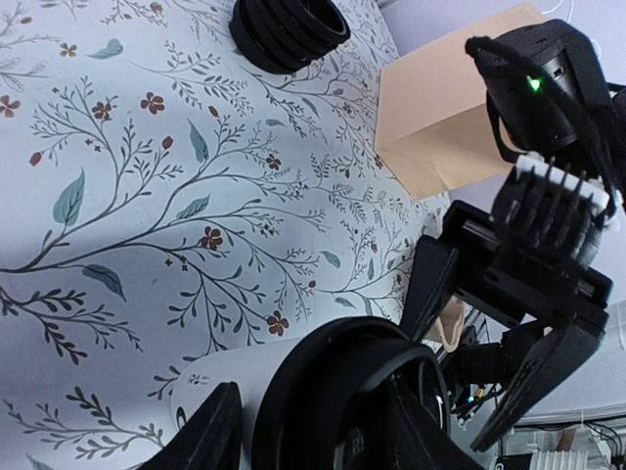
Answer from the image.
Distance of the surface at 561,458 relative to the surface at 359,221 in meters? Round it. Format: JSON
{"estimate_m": 0.66}

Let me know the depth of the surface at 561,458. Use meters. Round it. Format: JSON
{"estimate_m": 0.43}

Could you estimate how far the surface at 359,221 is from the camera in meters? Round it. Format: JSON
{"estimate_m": 0.33}

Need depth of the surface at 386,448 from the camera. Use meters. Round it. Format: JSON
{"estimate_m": 0.08}

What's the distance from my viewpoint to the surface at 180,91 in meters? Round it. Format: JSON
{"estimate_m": 0.21}

